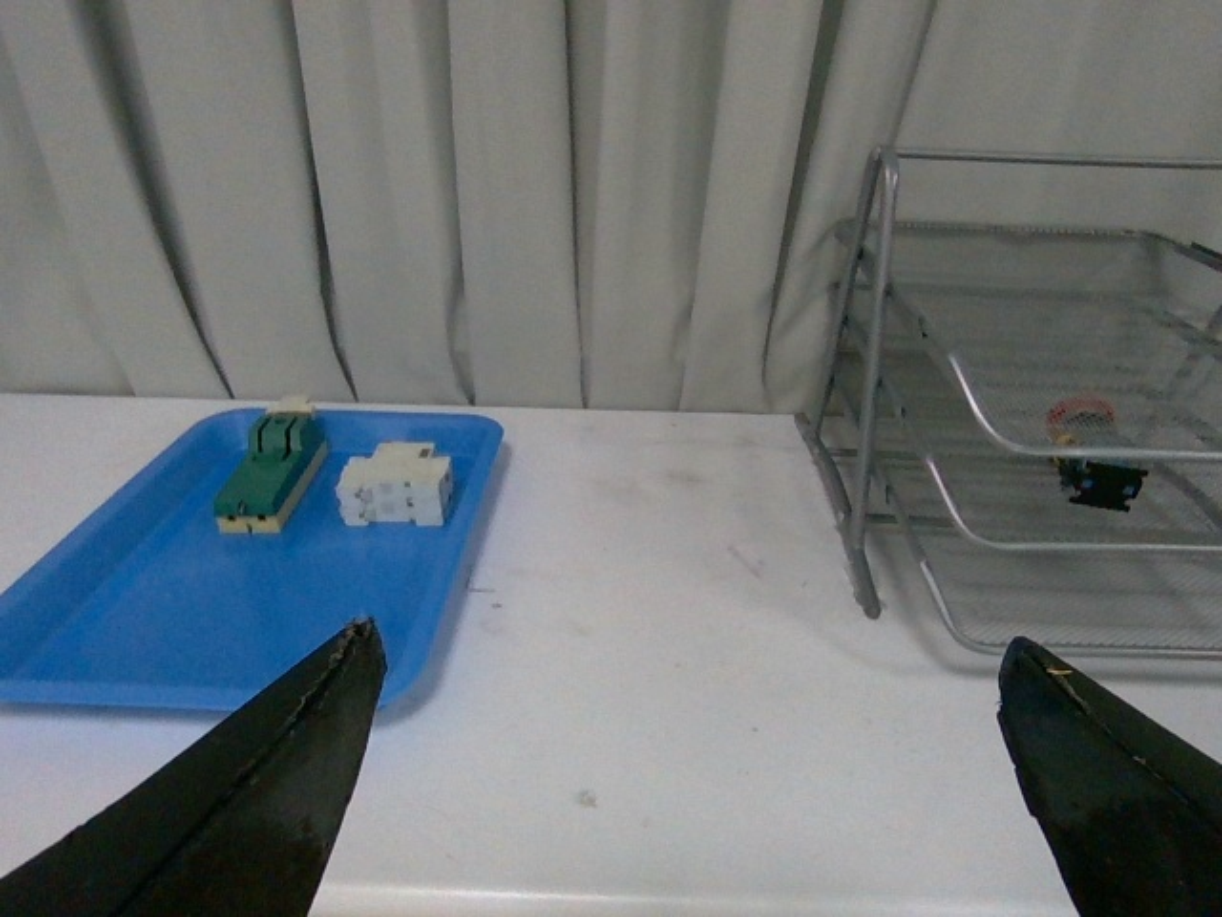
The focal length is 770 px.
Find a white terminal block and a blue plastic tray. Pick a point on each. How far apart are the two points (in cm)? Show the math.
White terminal block: pixel (405, 482), depth ≈ 55.1 cm
Blue plastic tray: pixel (149, 610), depth ≈ 48.9 cm
Difference across the image ≈ 17.1 cm
Depth difference = 55.1 − 48.9 = 6.2 cm
Total distance = √(difference across the image² + depth difference²) = √(17.1² + 6.2²) = 18.2 cm
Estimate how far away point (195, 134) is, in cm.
60.5
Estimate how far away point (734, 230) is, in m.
0.629
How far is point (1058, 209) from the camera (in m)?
0.625
